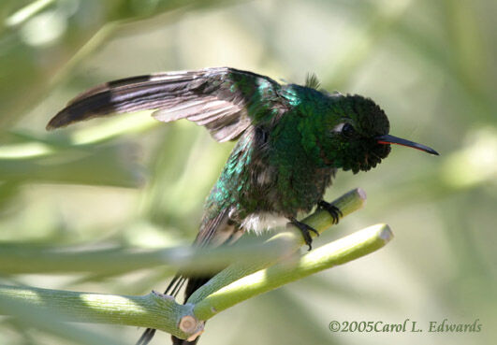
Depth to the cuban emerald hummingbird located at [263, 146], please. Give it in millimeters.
284 millimeters.
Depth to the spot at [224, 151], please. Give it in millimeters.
282 millimeters.
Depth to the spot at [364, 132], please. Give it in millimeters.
276 millimeters.
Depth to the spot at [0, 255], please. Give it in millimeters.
178 millimeters.
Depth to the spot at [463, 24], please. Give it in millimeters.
301 millimeters.
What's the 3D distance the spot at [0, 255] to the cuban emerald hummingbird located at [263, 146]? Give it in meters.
0.118 meters.
